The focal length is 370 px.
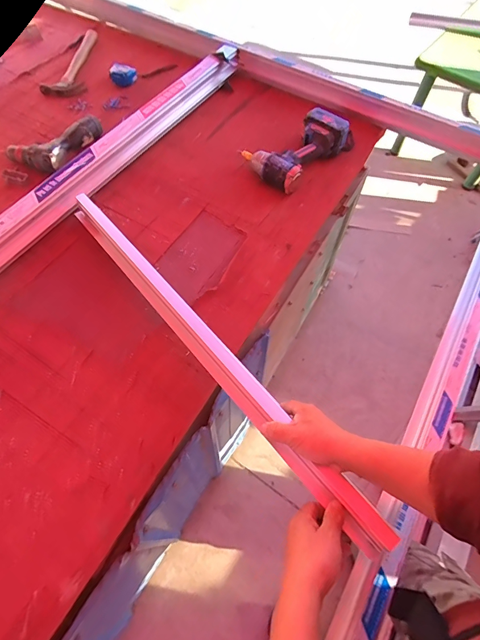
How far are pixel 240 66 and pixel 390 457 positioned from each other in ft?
3.825

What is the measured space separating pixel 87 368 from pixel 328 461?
44.5 cm

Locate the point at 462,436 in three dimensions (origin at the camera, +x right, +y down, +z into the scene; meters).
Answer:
(0.779, 0.408, 1.309)

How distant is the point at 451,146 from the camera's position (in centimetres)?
98.6

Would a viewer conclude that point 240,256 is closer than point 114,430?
No

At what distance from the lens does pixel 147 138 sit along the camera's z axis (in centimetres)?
86.0

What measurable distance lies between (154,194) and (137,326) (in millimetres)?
347

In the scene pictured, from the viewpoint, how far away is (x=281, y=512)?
3.980 feet

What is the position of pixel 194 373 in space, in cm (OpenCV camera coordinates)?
(-8.2, 9.5, 66.4)

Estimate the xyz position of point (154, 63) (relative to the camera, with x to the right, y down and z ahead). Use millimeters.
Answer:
(-274, -826, 1170)

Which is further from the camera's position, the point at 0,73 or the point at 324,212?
the point at 0,73

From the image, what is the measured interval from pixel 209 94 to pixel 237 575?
4.758ft

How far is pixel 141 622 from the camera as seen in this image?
1.065 meters

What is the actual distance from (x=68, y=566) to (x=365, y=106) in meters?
1.207

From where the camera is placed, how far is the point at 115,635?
3.399 feet

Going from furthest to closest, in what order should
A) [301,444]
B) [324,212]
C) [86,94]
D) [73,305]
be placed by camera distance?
1. [86,94]
2. [324,212]
3. [73,305]
4. [301,444]

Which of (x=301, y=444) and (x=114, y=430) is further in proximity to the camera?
(x=114, y=430)

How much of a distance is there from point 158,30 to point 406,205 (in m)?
1.427

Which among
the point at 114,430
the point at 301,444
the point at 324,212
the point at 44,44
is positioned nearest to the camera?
the point at 301,444

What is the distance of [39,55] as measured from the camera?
113.7 centimetres

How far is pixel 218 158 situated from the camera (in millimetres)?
930

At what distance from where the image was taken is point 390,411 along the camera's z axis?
4.619 ft

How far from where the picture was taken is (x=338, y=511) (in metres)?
0.463
